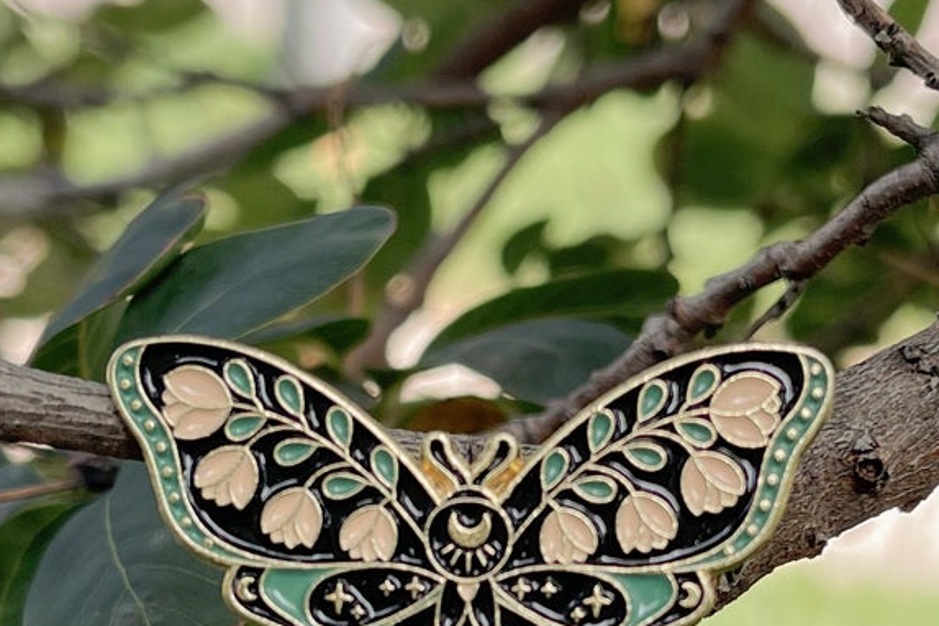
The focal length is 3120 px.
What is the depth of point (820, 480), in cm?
22.7
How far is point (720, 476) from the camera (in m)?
0.23
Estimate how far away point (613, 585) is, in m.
0.23
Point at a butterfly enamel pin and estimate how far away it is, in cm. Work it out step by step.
Position in the image: (469, 513)
Endpoints: (166, 507), (772, 520)
Span in pixels = √((772 - 166)² + (520 - 507)²) = 606 px
True span ≈ 4.6 cm
Depth = focal length × true span / span in pixels = 3120 × 4.6 / 606 = 23.7 cm
